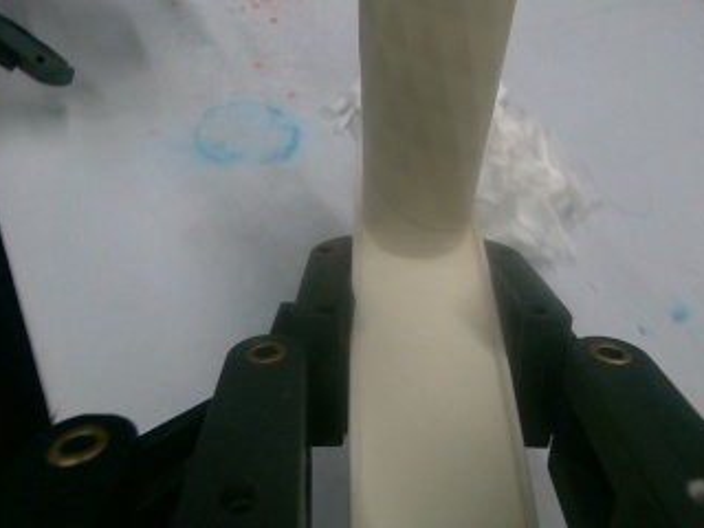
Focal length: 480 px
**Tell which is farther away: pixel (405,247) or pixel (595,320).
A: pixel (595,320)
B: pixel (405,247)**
A

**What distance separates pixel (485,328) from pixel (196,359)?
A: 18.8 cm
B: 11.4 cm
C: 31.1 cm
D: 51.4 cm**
B

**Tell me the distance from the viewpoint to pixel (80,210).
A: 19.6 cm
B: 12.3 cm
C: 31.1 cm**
A

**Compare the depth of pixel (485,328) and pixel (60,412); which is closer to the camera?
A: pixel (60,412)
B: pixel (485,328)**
B

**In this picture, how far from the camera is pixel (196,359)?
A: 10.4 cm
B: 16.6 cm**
B

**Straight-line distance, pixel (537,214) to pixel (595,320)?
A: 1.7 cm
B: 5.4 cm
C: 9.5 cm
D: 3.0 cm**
B

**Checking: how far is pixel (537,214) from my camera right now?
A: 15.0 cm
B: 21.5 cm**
B

